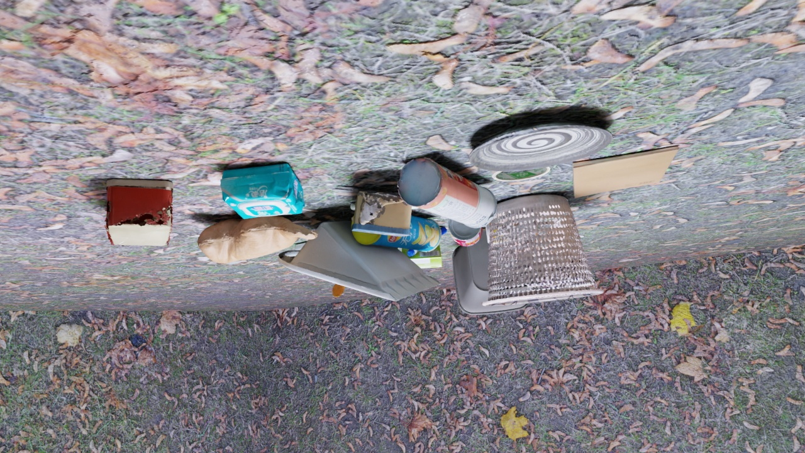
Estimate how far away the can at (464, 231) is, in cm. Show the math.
Edge pixels: (446, 228), (480, 237)
True size parallel to the image plane ≈ 7.1 cm
Size in pixels = √((480 − 446)² + (237 − 228)²) = 35 px
Focal length ≈ 580 px
Depth = focal length × true size / size in pixels = 580 × 7.1 / 35 = 117.7 cm
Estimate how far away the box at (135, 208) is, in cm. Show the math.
Edge pixels: (139, 179), (139, 245)
True size parallel to the image plane ≈ 9.6 cm
Size in pixels = 245 − 179 = 66 px
Depth = focal length × true size / size in pixels = 580 × 9.6 / 66 = 84.4 cm
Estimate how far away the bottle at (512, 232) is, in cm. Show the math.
Edge pixels: (487, 242), (538, 241)
True size parallel to the image plane ≈ 11.1 cm
Size in pixels = √((538 − 487)² + (242 − 241)²) = 51 px
Depth = focal length × true size / size in pixels = 580 × 11.1 / 51 = 126.2 cm
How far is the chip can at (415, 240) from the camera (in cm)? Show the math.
Edge pixels: (352, 231), (440, 240)
True size parallel to the image plane ≈ 17.0 cm
Size in pixels = √((440 − 352)² + (240 − 231)²) = 88 px
Depth = focal length × true size / size in pixels = 580 × 17.0 / 88 = 112.0 cm
